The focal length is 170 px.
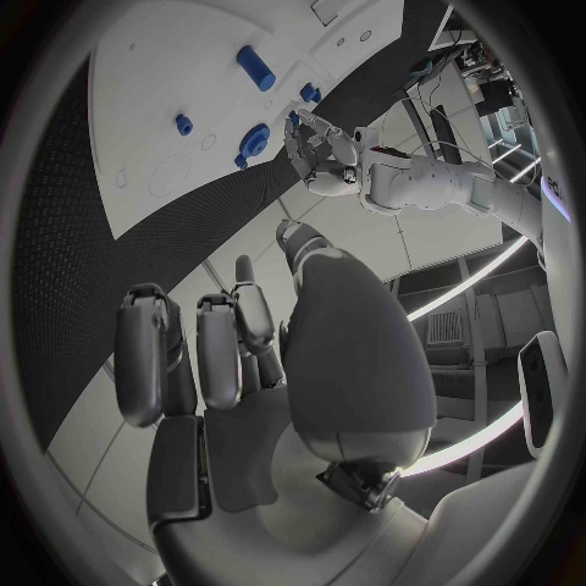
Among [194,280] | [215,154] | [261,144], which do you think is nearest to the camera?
[215,154]

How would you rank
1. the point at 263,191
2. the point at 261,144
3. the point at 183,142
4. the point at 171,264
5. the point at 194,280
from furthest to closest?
the point at 194,280 > the point at 263,191 > the point at 171,264 > the point at 261,144 > the point at 183,142

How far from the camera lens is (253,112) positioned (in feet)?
0.602

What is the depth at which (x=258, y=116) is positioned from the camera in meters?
0.199

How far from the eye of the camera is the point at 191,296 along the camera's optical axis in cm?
117.5

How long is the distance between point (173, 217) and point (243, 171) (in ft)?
0.635

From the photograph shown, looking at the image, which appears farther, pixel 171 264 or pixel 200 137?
pixel 171 264

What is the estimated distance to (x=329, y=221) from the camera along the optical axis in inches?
47.56

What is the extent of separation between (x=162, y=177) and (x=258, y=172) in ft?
1.119

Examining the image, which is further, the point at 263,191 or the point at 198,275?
the point at 198,275

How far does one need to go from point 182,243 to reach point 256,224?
862 mm

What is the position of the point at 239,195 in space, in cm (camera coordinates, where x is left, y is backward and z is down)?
(16.9, -50.2, -25.7)

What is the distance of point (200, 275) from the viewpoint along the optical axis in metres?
1.220

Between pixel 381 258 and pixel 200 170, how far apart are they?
1293 mm

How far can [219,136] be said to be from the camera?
0.588 ft

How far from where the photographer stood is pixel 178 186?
0.201 m

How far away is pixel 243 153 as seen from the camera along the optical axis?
0.812ft

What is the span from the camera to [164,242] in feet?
1.024

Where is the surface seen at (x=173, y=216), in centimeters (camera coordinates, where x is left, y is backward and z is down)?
(23.6, -27.1, -12.1)

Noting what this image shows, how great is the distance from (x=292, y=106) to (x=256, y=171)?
227 millimetres

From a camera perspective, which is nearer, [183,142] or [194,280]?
[183,142]

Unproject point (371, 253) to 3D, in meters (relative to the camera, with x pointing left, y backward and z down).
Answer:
(-0.639, -1.182, -0.238)

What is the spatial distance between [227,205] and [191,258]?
274 mm
